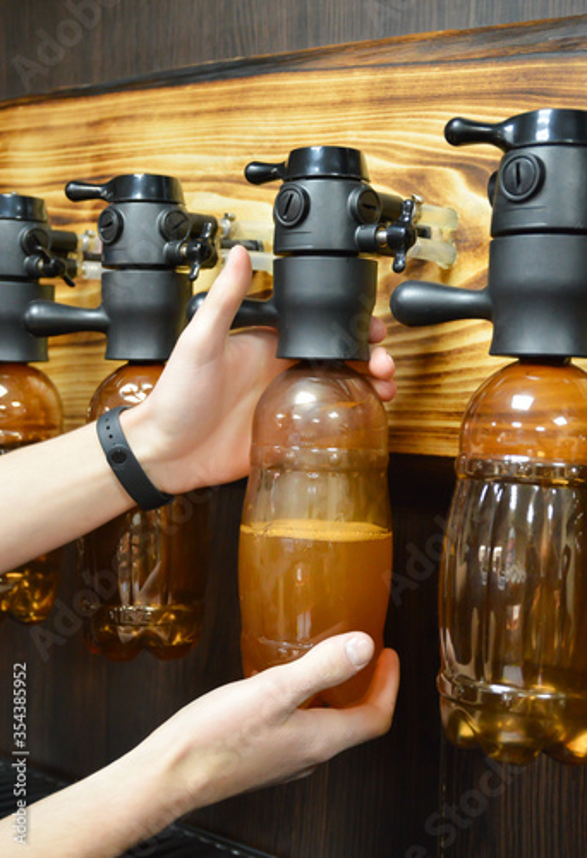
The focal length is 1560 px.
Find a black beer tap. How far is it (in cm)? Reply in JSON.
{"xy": [330, 253], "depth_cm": 87.7}
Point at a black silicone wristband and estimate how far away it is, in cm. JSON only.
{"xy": [127, 462], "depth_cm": 98.9}
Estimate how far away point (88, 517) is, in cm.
99.6
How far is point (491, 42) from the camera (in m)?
0.939
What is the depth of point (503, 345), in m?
0.823
